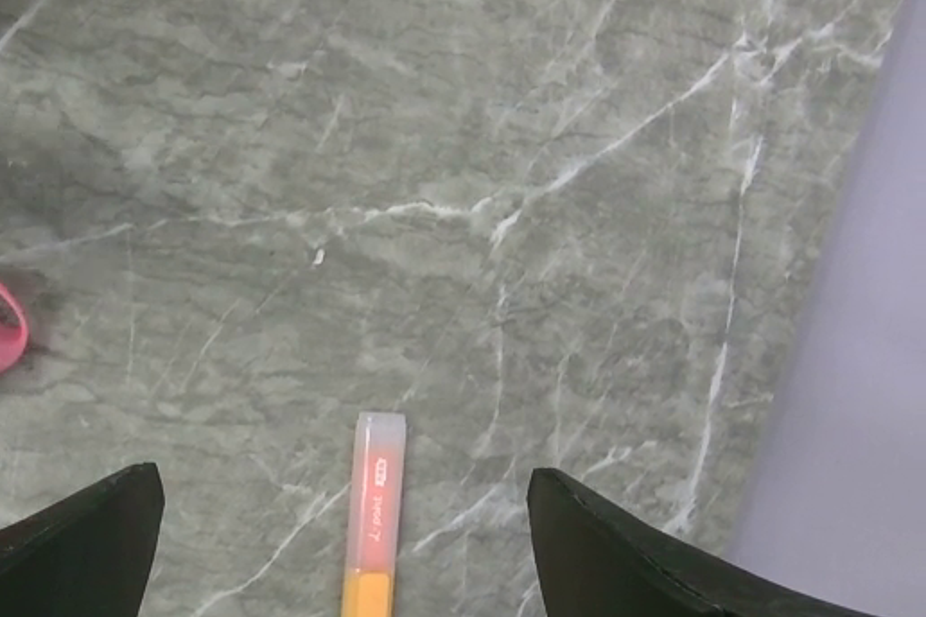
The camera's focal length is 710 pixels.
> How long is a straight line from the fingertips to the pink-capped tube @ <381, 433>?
6.9 in from the fingertips.
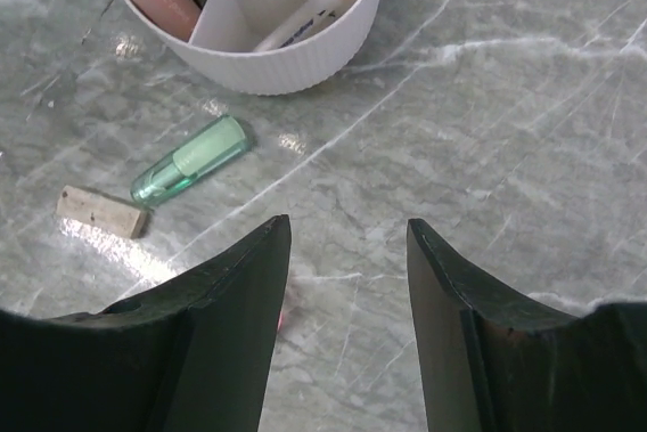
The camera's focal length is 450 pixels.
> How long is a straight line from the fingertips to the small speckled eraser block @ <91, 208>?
8.8 in from the fingertips.
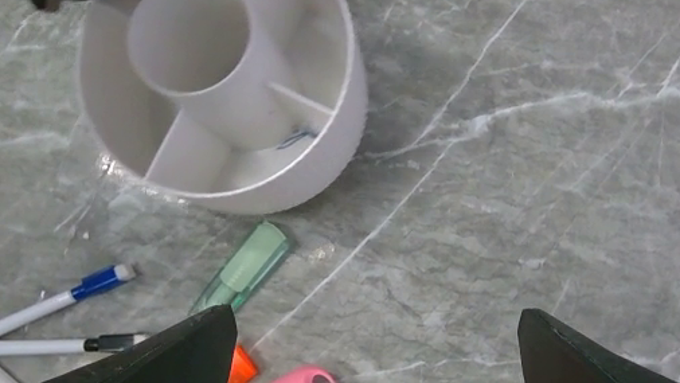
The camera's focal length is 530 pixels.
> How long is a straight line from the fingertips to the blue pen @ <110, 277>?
10.5 in from the fingertips.
